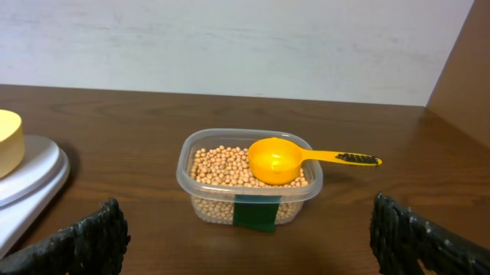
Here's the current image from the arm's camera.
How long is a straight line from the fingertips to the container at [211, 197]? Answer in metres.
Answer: I'd put it at 0.150m.
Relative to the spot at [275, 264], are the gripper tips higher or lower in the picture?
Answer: In the picture, the gripper tips appear higher than the spot at [275, 264].
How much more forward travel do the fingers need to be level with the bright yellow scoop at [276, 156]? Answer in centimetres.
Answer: 19.9cm more.
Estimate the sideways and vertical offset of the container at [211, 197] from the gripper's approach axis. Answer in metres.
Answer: The in-plane displacement from the gripper axis to the container at [211, 197] amounts to 0.031m to the left and 0.083m down.
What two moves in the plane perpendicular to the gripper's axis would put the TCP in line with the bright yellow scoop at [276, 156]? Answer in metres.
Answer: Move the gripper 0.041m to the right and 0.079m down.
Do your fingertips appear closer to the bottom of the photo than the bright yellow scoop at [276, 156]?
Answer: Yes.
